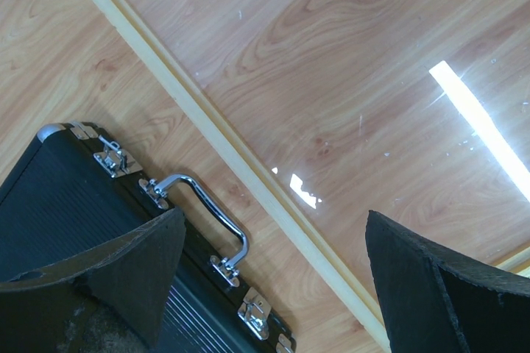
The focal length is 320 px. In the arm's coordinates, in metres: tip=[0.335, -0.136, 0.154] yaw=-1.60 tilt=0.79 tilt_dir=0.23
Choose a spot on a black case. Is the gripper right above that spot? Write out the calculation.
Black case: pixel (61, 207)
Spot straight below the gripper: (313, 179)
Offset right in the picture ≈ -0.204 m
Offset up in the picture ≈ -0.025 m
Picture right, in the arm's axes = (cos(yaw), sin(yaw)) = (cos(-1.60), sin(-1.60)) = (-0.029, -1.000)
Picture up, in the arm's axes = (-sin(yaw), cos(yaw)) = (1.000, -0.029)
Move = offset right × picture right + offset up × picture up = -0.204 × (-0.029, -1.000) + (-0.025) × (1.000, -0.029) = (-0.019, 0.205) m
Target = tip + move = (0.335, -0.136) + (-0.019, 0.205) = (0.316, 0.069) m
Distance to move = √((-0.019)² + 0.205²) = 0.206 m
Lined up (within 0.02 m)? 0.206 ≥ 0.02, so no
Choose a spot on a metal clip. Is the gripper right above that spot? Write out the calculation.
Metal clip: pixel (254, 309)
Spot straight below the gripper: (313, 179)
Offset right in the picture ≈ -0.042 m
Offset up in the picture ≈ -0.109 m
Picture right, in the arm's axes = (cos(yaw), sin(yaw)) = (cos(-1.60), sin(-1.60)) = (-0.029, -1.000)
Picture up, in the arm's axes = (-sin(yaw), cos(yaw)) = (1.000, -0.029)
Move = offset right × picture right + offset up × picture up = -0.042 × (-0.029, -1.000) + (-0.109) × (1.000, -0.029) = (-0.108, 0.045) m
Target = tip + move = (0.335, -0.136) + (-0.108, 0.045) = (0.227, -0.091) m
Distance to move = √((-0.108)² + 0.045²) = 0.117 m
Lined up (within 0.02 m)? 0.117 ≥ 0.02, so no
